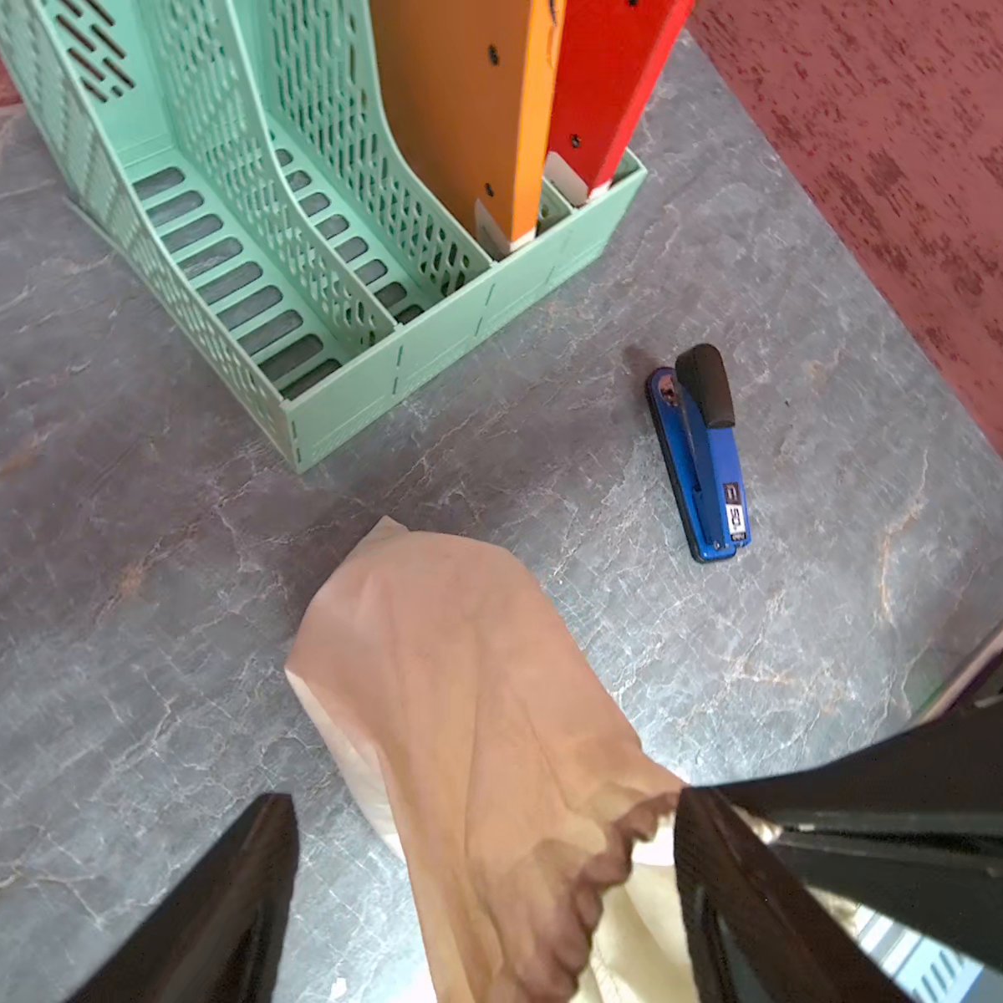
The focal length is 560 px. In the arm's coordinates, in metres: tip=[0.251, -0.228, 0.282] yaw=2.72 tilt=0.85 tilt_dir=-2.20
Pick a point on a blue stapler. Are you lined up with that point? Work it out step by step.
Blue stapler: pixel (689, 391)
Going straight down, the gripper lands at: (380, 749)
Gap right in the image ≈ 0.215 m
Gap up in the image ≈ 0.238 m
Image right, in the arm's axes = (cos(yaw), sin(yaw)) = (cos(2.72), sin(2.72)) = (-0.912, 0.409)
Image up, in the arm's axes = (-sin(yaw), cos(yaw)) = (-0.409, -0.912)
Move = gap right * image right + gap up * image up = 0.215 * (-0.912, 0.409) + 0.238 * (-0.409, -0.912) = (-0.293, -0.129) m
New position = tip + move = (0.251, -0.228) + (-0.293, -0.129) = (-0.042, -0.357) m
Length of the move = sqrt((-0.293)^2 + (-0.129)^2) = 0.320 m
Lined up (within 0.02 m)? 0.320 >= 0.02, so no
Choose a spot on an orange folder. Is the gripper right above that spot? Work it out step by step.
Orange folder: pixel (466, 57)
Going straight down, the gripper lands at: (380, 749)
Gap right in the image ≈ 0.010 m
Gap up in the image ≈ 0.309 m
Image right, in the arm's axes = (cos(yaw), sin(yaw)) = (cos(2.72), sin(2.72)) = (-0.912, 0.409)
Image up, in the arm's axes = (-sin(yaw), cos(yaw)) = (-0.409, -0.912)
Move = gap right * image right + gap up * image up = 0.010 * (-0.912, 0.409) + 0.309 * (-0.409, -0.912) = (-0.136, -0.278) m
New position = tip + move = (0.251, -0.228) + (-0.136, -0.278) = (0.115, -0.506) m
Length of the move = sqrt((-0.136)^2 + (-0.278)^2) = 0.309 m
Lined up (within 0.02 m)? 0.309 >= 0.02, so no
